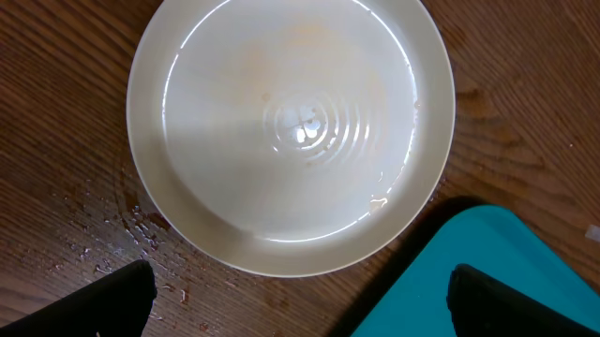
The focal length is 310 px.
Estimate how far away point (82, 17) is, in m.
0.16
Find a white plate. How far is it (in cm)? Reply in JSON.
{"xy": [291, 92], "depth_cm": 19.0}
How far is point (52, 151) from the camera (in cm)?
17.1
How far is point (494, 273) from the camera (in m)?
0.26
